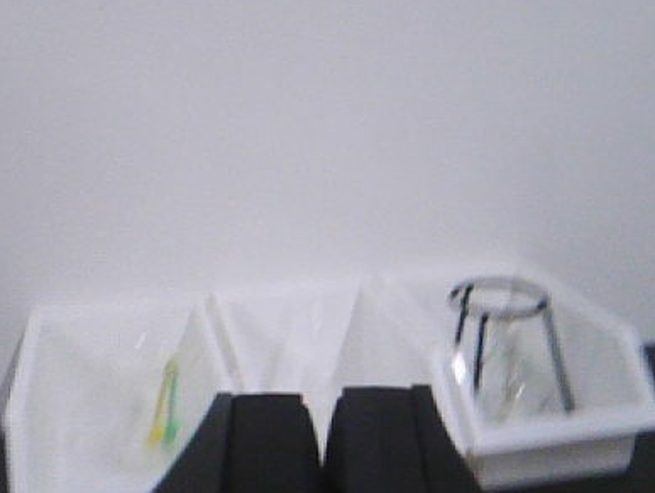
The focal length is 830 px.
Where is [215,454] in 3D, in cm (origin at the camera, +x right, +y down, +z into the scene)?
(-1.3, 2.5, 10.0)

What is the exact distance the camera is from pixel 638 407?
0.660 m

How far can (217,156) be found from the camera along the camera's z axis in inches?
29.48

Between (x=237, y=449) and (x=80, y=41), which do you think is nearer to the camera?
(x=237, y=449)

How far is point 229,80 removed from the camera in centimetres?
73.1

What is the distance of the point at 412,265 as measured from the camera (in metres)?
0.832

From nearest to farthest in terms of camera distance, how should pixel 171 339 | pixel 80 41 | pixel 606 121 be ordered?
pixel 80 41 < pixel 171 339 < pixel 606 121

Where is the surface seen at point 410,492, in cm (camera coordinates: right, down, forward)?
(0.9, 2.7, 9.4)

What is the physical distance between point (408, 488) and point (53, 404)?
620 millimetres

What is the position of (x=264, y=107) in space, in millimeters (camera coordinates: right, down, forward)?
(-56, -124, 747)

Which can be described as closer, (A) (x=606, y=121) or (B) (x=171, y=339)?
(B) (x=171, y=339)

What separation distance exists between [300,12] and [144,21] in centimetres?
13.4

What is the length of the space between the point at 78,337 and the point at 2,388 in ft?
0.281

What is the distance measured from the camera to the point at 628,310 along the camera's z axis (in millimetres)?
914

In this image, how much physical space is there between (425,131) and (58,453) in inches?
16.87

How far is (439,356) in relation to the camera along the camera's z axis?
0.648 m

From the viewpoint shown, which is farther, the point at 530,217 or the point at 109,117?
the point at 530,217

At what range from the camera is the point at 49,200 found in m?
0.722

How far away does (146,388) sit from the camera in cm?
72.2

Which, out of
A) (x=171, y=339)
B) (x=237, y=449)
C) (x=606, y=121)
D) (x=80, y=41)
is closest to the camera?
(x=237, y=449)

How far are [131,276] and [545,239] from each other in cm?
41.7

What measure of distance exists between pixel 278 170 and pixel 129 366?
22.4 cm

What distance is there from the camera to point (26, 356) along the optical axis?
25.96 inches
